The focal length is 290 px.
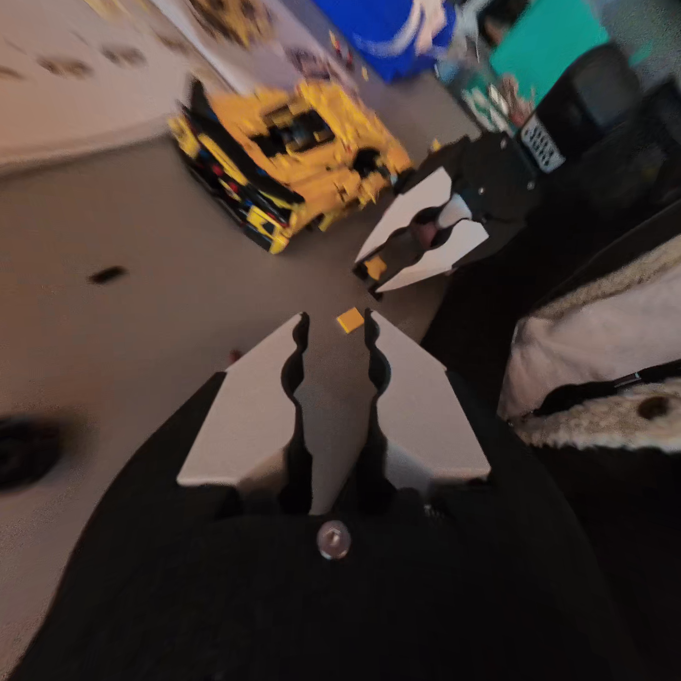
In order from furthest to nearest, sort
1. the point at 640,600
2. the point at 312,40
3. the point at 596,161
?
1. the point at 312,40
2. the point at 596,161
3. the point at 640,600

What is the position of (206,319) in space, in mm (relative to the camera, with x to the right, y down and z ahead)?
(-91, -15, 195)

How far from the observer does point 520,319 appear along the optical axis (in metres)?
0.362

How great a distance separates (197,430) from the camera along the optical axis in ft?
0.242

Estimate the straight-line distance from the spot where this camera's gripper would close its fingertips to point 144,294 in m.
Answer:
0.128

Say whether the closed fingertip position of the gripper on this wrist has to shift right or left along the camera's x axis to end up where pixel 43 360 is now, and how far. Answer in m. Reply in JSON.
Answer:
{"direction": "left", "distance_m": 0.152}

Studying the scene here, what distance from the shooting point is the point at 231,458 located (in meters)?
0.067

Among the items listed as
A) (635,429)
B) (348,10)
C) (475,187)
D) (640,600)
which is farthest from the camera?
(348,10)

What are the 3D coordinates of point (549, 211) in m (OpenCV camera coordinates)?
(0.246, -0.151, 0.337)

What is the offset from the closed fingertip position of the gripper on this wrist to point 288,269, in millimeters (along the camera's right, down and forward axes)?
(-45, -47, 92)

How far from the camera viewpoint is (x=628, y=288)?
25.2 cm

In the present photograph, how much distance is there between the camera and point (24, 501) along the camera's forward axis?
0.125m

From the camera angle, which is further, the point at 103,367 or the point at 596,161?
the point at 596,161

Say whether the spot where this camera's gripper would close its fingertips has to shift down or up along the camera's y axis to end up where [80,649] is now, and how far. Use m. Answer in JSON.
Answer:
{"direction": "down", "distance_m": 0.056}

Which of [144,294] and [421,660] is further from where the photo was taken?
[144,294]

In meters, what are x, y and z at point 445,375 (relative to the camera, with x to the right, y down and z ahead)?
(0.034, 0.011, 0.092)

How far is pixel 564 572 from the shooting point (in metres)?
0.049

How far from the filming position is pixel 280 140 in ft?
0.772

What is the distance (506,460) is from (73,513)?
180 mm

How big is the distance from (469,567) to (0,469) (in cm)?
17.6

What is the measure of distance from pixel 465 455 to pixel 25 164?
0.901 feet

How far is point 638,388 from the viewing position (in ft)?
0.668

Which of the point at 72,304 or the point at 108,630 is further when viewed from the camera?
the point at 72,304

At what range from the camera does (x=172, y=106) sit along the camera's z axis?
0.779 feet

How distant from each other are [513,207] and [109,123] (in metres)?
0.315

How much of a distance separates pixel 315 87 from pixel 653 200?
32.4cm

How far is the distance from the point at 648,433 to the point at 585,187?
0.267 metres
